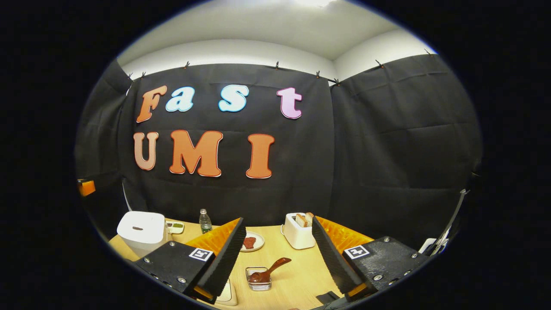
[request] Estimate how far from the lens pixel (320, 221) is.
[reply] Maybe 128 mm.
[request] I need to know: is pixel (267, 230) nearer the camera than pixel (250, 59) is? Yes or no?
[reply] Yes.
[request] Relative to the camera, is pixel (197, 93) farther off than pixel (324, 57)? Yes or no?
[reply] No.
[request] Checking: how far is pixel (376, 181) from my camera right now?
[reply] It's roughly 643 mm from the lens.
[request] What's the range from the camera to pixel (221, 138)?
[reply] Roughly 781 mm.
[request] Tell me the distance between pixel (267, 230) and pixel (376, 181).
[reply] I'd say 727 mm.
